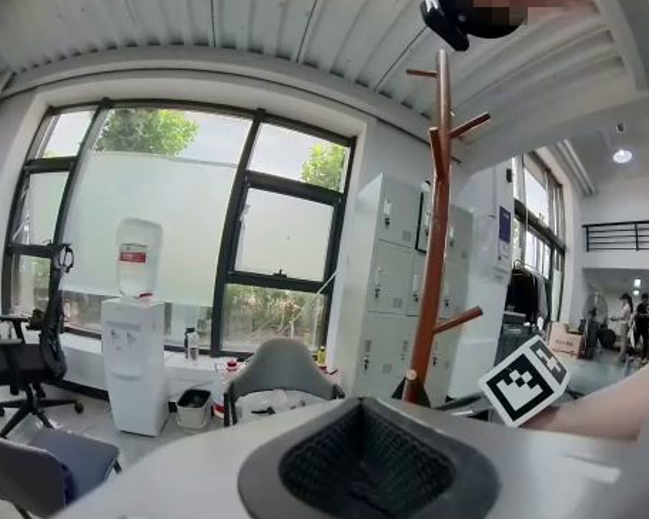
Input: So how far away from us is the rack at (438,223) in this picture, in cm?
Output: Estimated at 35.3 centimeters.
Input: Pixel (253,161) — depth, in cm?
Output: Looks like 191.0 centimeters.
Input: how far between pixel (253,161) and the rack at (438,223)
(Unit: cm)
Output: 195.3 centimeters
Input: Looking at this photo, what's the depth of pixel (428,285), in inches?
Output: I'd say 13.5 inches.
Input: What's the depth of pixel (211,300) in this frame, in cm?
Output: About 173.0 centimeters.
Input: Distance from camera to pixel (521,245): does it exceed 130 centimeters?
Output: Yes.
